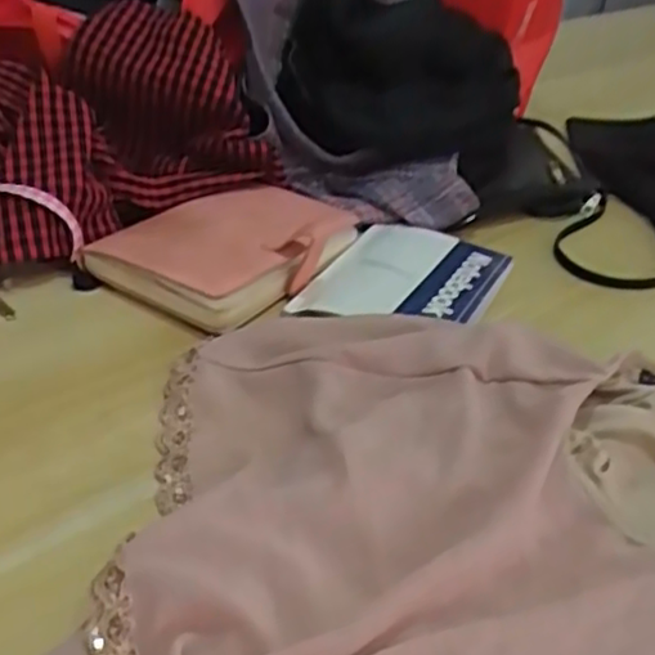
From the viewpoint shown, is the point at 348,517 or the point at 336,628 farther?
the point at 348,517

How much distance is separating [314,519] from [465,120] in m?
0.497

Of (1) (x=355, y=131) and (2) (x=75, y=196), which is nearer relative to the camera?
(2) (x=75, y=196)

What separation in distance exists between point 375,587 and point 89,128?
46.9cm

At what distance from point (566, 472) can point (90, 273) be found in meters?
0.390

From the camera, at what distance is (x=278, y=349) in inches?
22.12

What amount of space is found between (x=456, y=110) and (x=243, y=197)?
225mm

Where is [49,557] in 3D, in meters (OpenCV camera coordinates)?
(-0.146, 0.121, 0.421)

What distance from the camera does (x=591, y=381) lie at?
0.544 metres

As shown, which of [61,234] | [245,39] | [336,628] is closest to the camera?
[336,628]

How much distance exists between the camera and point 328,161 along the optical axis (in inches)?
31.82

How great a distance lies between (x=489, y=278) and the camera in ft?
2.307

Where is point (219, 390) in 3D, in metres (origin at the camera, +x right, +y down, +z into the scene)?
(-0.072, 0.042, 0.539)

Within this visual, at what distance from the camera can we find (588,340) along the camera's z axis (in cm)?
67.2

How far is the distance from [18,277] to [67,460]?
0.676ft

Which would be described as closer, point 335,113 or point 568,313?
point 568,313

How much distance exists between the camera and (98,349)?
1.870 feet

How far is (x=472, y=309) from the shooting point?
656 millimetres

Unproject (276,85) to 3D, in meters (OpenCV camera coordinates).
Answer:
(-0.050, -0.237, 0.800)

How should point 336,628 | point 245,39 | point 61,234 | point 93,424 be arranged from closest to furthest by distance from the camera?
point 336,628, point 93,424, point 61,234, point 245,39

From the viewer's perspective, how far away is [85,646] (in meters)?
0.357

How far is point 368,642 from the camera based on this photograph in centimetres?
36.8

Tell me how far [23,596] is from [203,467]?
0.124 m
